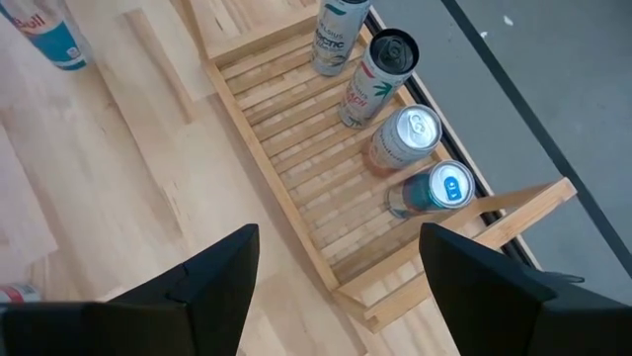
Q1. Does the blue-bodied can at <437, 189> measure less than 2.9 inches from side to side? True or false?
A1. True

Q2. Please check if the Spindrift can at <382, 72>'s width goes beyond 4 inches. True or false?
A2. False

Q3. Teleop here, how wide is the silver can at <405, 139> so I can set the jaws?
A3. It measures about 2.4 inches.

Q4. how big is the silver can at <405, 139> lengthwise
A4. It's 4.1 inches long.

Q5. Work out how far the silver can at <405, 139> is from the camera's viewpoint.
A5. I'd say 14.0 inches.

